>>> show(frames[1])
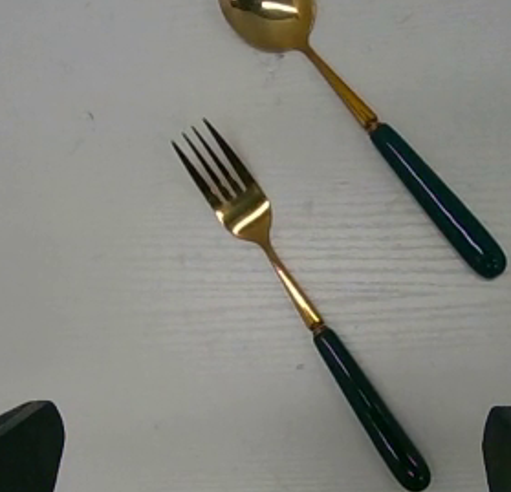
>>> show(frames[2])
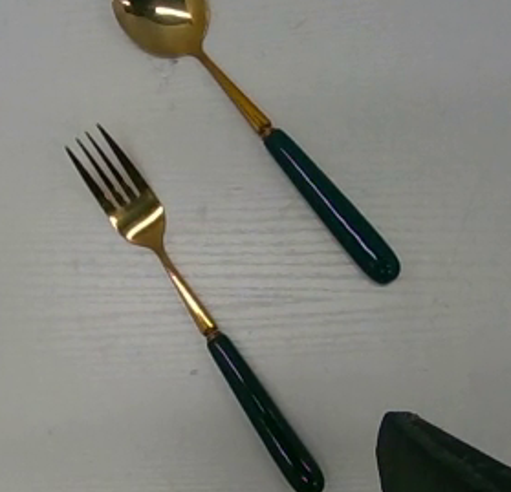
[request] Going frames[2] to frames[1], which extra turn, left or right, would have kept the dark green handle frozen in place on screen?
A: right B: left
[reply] A
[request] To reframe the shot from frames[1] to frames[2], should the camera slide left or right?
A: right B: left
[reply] A
